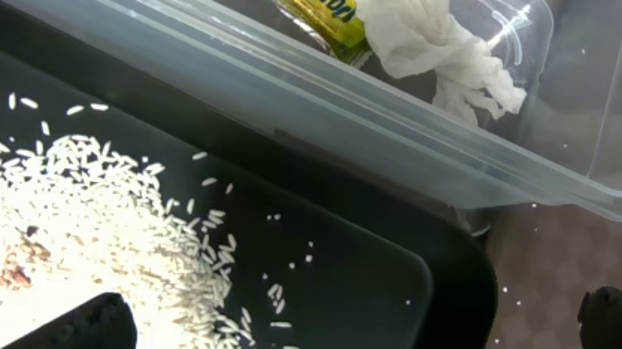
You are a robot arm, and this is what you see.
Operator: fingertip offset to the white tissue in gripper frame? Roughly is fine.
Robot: 0.03 m right, 0.03 m up, 0.12 m forward
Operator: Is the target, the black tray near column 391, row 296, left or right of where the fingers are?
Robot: right
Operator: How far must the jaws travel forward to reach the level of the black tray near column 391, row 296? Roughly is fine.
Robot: 0.09 m
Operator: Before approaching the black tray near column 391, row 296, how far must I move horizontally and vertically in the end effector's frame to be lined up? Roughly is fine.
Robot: 0.02 m right, 0.08 m down
